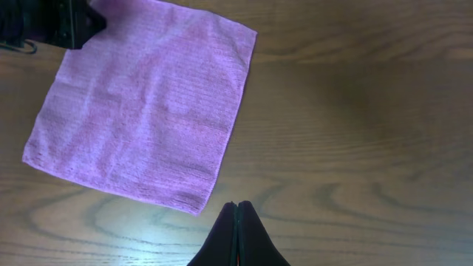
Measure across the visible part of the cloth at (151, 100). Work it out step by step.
Physical size ~ 28.7 cm
Edges: (58, 71), (233, 126)
Size in the image = sqrt((233 - 58)**2 + (126 - 71)**2) = 183 px
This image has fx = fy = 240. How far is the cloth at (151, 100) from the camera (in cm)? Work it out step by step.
Distance = focal length * physical size / size in the image = 240 * 28.7 / 183 = 37.6 cm
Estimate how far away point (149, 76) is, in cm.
36.3
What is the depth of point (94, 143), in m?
0.350
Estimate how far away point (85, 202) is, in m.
0.341
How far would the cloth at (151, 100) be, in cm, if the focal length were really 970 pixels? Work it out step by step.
Distance = focal length * physical size / size in the image = 970 * 28.7 / 183 = 152.1 cm
